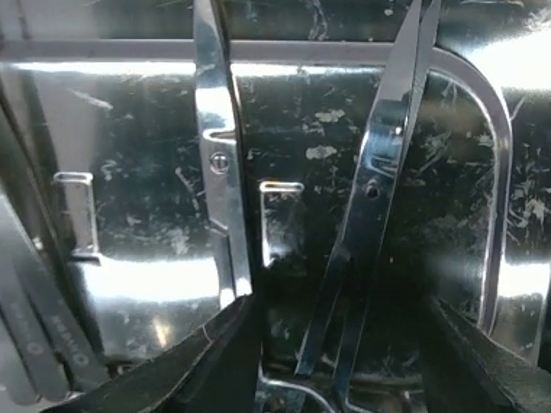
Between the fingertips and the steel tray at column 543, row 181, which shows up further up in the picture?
the steel tray at column 543, row 181
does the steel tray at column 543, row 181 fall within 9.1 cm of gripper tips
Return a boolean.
true
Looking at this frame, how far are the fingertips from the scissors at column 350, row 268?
around 1.2 cm
